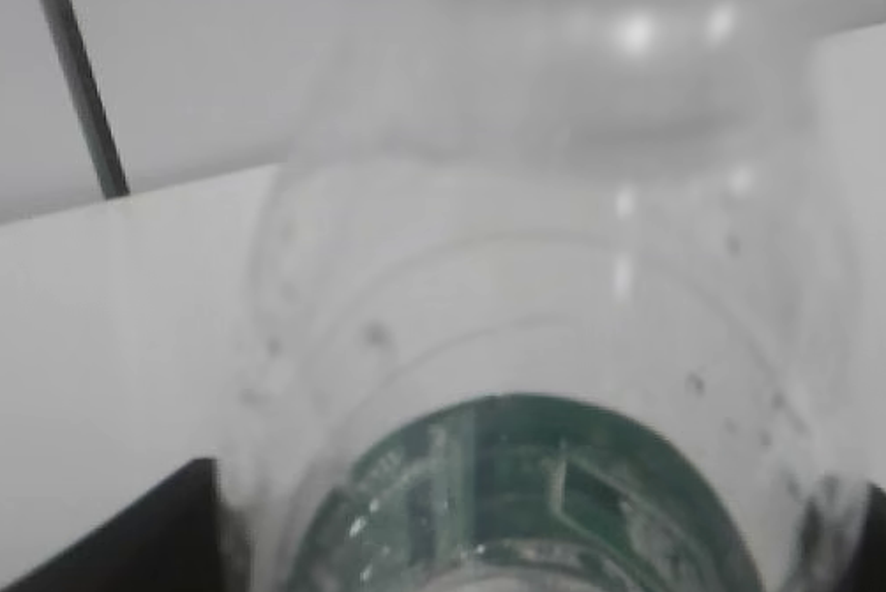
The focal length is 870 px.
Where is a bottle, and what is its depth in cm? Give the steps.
Pixel: (452, 258)
Edge pixels: (251, 288), (853, 317)
Span in the image = √((853 − 251)² + (317 − 288)²) = 603 px
Physical span ≈ 17.8 cm
Distance from the camera = focal length × physical span / span in the image = 870 × 17.8 / 603 = 25.7 cm
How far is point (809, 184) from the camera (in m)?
0.309
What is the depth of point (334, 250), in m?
0.273
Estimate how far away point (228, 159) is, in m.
0.306
